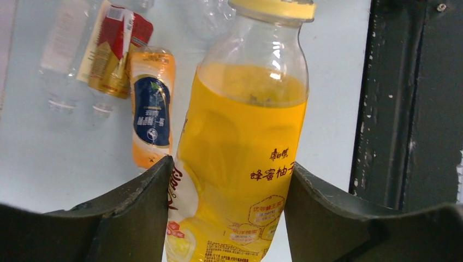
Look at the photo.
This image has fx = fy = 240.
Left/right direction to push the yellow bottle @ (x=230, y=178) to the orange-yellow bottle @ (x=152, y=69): left.
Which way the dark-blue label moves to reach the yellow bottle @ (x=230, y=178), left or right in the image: right.
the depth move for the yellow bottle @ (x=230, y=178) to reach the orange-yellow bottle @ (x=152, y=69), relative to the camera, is farther
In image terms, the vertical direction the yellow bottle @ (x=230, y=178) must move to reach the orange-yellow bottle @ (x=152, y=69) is up.
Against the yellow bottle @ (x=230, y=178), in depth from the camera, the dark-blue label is farther.
